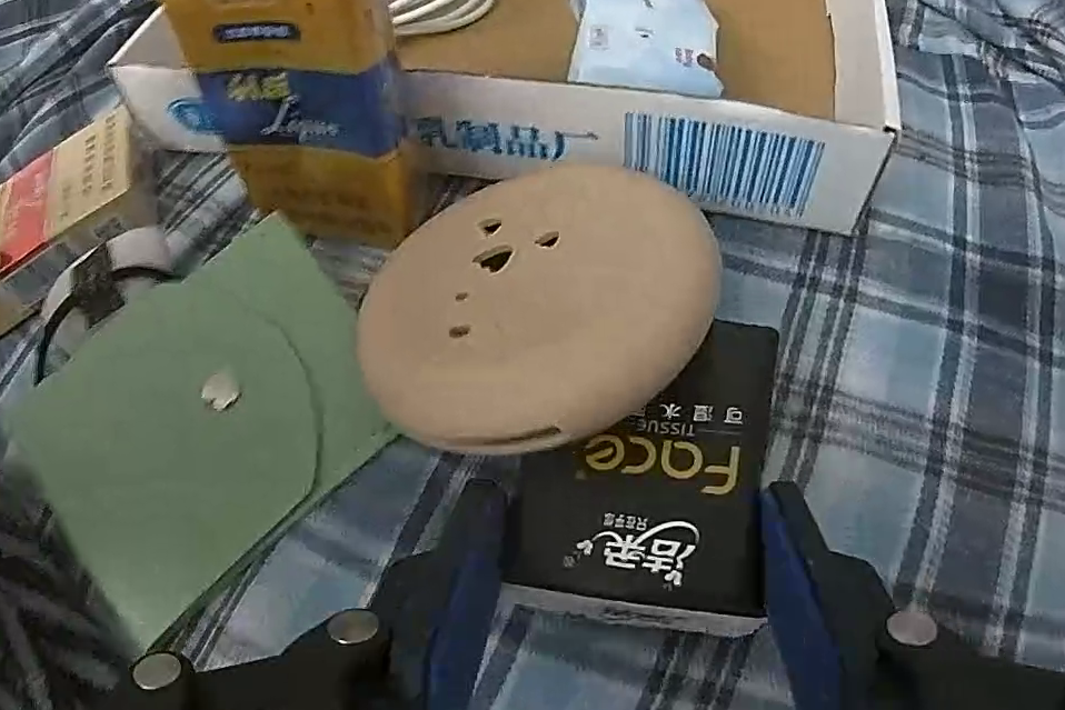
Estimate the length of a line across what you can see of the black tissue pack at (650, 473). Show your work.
Actual span ≈ 4.3 cm
Edges: (520, 466), (763, 480)
Span in the image = √((763 - 520)² + (480 - 466)²) = 243 px
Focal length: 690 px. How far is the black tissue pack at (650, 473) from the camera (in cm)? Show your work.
Depth = focal length · actual span / span in the image = 690 · 4.3 / 243 = 12.2 cm
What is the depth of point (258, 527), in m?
0.131
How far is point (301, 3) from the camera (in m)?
0.118
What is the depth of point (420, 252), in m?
0.145
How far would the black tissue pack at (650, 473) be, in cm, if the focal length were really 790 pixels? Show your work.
Depth = focal length · actual span / span in the image = 790 · 4.3 / 243 = 14.0 cm
